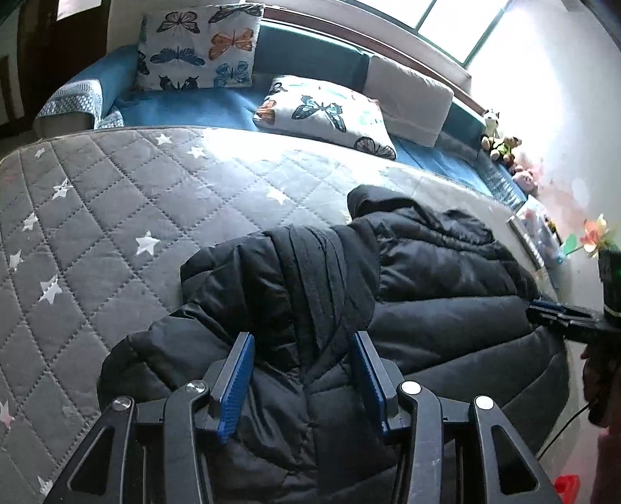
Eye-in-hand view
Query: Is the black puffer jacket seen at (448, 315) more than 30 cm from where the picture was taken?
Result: no
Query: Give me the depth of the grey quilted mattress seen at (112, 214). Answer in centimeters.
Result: roughly 17.8 cm
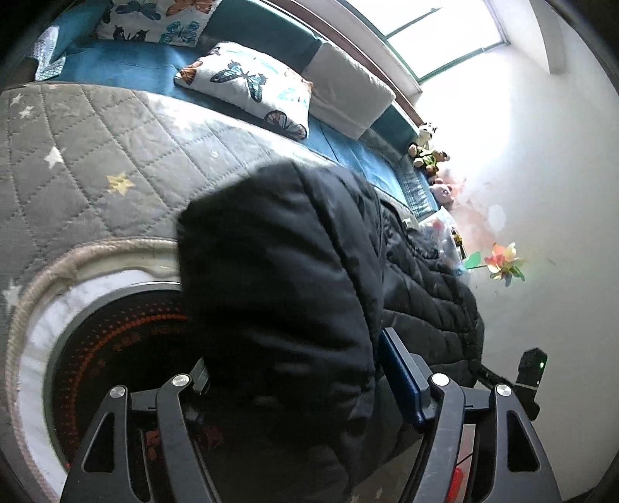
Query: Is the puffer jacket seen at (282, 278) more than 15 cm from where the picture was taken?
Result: no
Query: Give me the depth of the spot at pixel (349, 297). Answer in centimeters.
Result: roughly 9.1 cm
